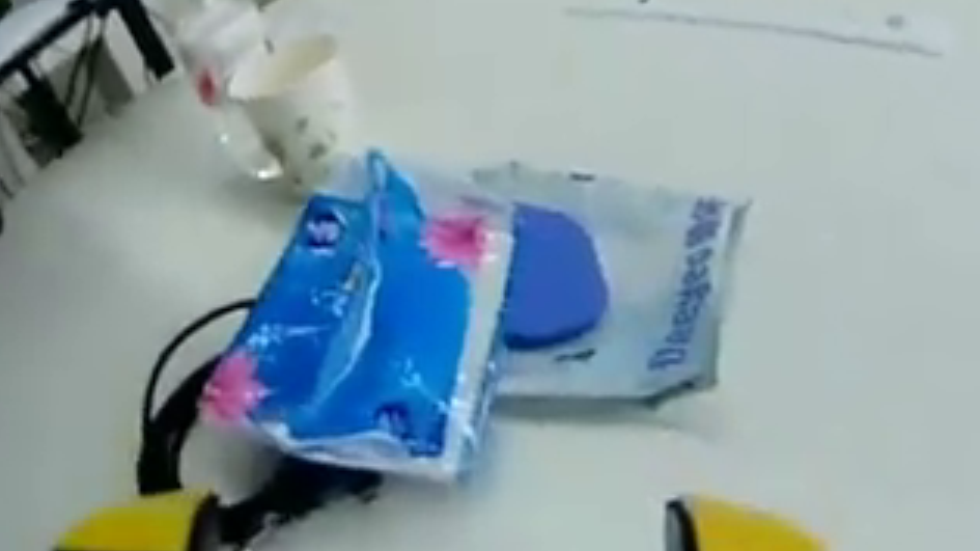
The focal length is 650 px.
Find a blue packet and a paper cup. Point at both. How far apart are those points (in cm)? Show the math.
Blue packet: pixel (362, 356), depth ≈ 23.2 cm
Paper cup: pixel (294, 91), depth ≈ 34.3 cm
Difference in the image plane ≈ 12.9 cm
Depth difference = 34.3 - 23.2 = 11.1 cm
Distance = sqrt(difference in the image plane^2 + depth difference^2) = sqrt(12.9^2 + 11.1^2) = 17.0 cm
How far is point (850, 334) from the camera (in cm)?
21.1
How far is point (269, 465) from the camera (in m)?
0.251
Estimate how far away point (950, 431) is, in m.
0.165
